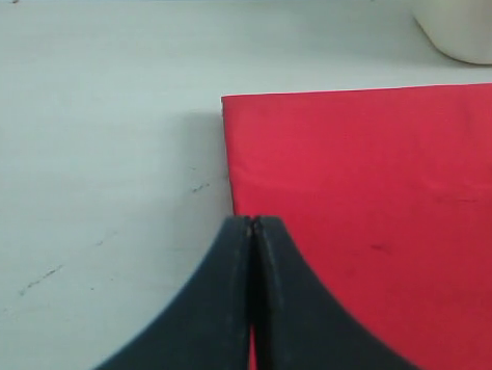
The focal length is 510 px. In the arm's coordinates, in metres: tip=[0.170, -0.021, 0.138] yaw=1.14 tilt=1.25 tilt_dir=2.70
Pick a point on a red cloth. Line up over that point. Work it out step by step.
Red cloth: at (431, 202)
Where the gripper would land: below the picture
Gap right in the picture ≈ 0.122 m
Gap up in the picture ≈ 0.158 m
Picture right, in the arm's axes = (cos(yaw), sin(yaw)) = (cos(1.14), sin(1.14)) = (0.418, 0.909)
Picture up, in the arm's axes = (-sin(yaw), cos(yaw)) = (-0.909, 0.418)
Move = gap right × picture right + gap up × picture up = 0.122 × (0.418, 0.909) + 0.158 × (-0.909, 0.418) = (-0.093, 0.177) m
New position = tip + move = (0.170, -0.021) + (-0.093, 0.177) = (0.077, 0.156) m
Length of the move = √((-0.093)² + 0.177²) = 0.200 m
Lined up before the move (within 0.02 m)? 0.200 ≥ 0.02, so no
